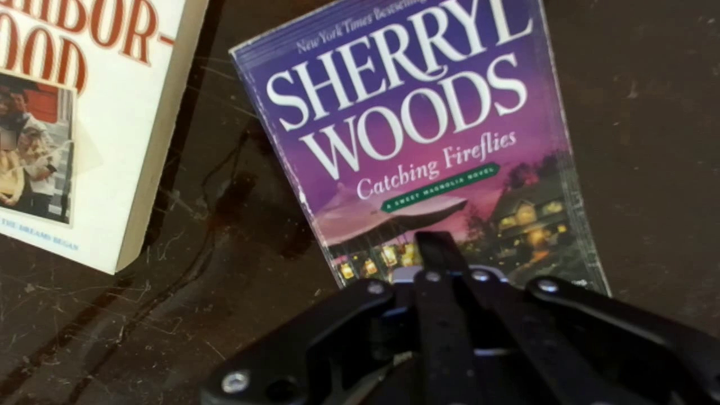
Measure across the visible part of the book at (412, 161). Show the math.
Actual size ≈ 10.2 cm
Opposite edges: (294, 189), (566, 125)
Size in pixels = √((566 − 294)² + (189 − 125)²) = 279 px
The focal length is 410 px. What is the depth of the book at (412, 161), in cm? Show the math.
Depth = focal length × actual size ÷ size in pixels = 410 × 10.2 ÷ 279 = 15.0 cm
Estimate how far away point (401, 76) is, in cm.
14.3
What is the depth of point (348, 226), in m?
0.164
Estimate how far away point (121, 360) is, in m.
0.220
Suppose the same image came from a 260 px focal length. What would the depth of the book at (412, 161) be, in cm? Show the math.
Depth = focal length × actual size ÷ size in pixels = 260 × 10.2 ÷ 279 = 9.5 cm
